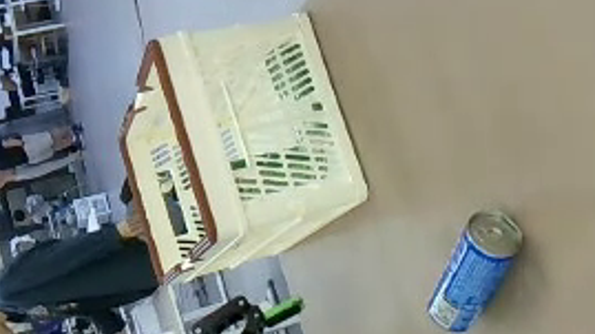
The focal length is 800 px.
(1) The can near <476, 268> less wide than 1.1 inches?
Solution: No.
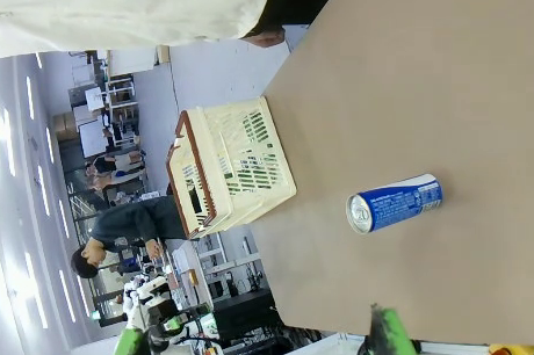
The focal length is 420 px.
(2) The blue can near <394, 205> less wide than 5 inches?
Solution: Yes.
